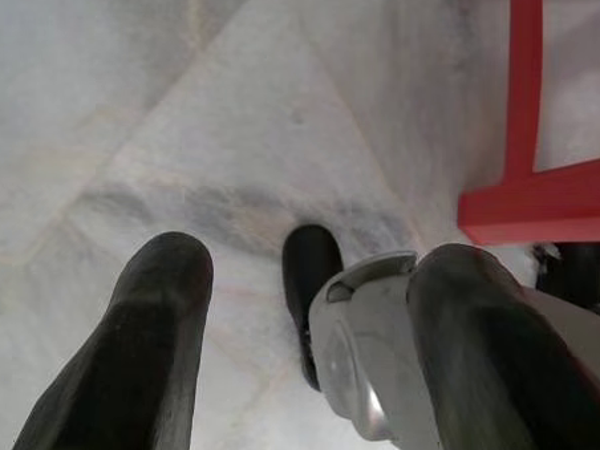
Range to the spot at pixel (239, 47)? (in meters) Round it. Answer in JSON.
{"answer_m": 0.62}
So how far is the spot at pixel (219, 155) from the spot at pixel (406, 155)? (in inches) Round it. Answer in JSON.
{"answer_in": 9}
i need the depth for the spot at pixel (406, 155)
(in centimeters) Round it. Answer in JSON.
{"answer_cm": 64}
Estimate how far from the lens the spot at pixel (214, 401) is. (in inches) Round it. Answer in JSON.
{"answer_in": 26}
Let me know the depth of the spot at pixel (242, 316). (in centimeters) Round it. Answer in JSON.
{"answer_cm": 64}
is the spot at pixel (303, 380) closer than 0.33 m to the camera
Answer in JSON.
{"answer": false}
